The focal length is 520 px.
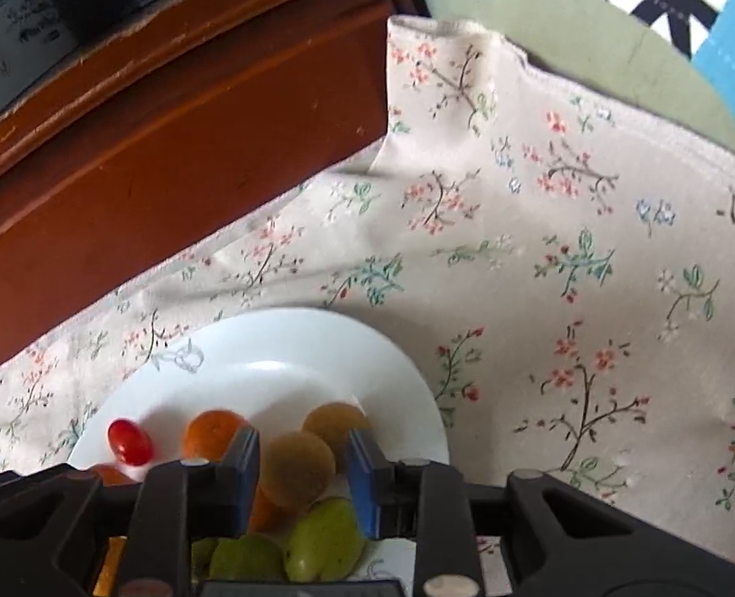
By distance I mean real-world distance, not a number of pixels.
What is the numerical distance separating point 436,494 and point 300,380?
16.6 cm

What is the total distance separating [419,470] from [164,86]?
27.0 centimetres

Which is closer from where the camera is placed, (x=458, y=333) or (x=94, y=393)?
(x=458, y=333)

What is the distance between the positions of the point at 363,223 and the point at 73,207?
7.45 inches

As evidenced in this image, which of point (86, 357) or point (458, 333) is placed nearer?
point (458, 333)

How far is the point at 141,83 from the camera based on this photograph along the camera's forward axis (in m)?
0.267

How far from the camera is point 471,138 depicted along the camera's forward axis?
1.001 ft

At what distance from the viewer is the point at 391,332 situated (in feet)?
0.831

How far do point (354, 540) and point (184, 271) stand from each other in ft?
0.794

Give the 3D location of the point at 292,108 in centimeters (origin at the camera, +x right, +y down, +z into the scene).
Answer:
(-4.6, -12.2, 31.4)

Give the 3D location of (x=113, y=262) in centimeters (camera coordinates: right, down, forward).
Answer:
(-17.7, -2.7, 33.3)

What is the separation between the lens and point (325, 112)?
1.061 ft

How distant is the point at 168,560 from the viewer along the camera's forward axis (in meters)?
0.060

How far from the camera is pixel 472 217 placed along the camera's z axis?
0.291m

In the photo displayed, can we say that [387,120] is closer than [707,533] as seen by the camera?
No

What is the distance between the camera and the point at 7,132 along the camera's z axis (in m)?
0.237

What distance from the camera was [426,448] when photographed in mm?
191

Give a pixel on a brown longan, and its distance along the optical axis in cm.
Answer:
[299,469], 17.3 cm
